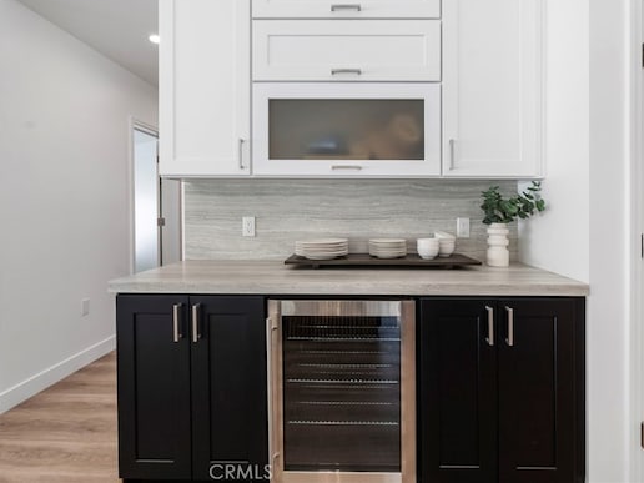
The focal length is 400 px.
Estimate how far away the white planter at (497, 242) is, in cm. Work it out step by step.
Edge pixels: (497, 223), (497, 267)
Real span ≈ 22.7 cm
Span in pixels = 267 - 223 = 44 px
Distance from the camera = focal length · real span / span in pixels = 400 · 22.7 / 44 = 206.4 cm
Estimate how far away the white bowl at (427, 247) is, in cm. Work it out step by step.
Edge pixels: (416, 248), (439, 248)
Real span ≈ 11.4 cm
Span in pixels = 439 - 416 = 23 px
Distance from the camera = focal length · real span / span in pixels = 400 · 11.4 / 23 = 198.3 cm
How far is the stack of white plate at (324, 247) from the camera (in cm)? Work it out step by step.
Edge pixels: (294, 248), (348, 248)
Real span ≈ 26.9 cm
Span in pixels = 348 - 294 = 54 px
Distance from the camera = focal length · real span / span in pixels = 400 · 26.9 / 54 = 199.3 cm
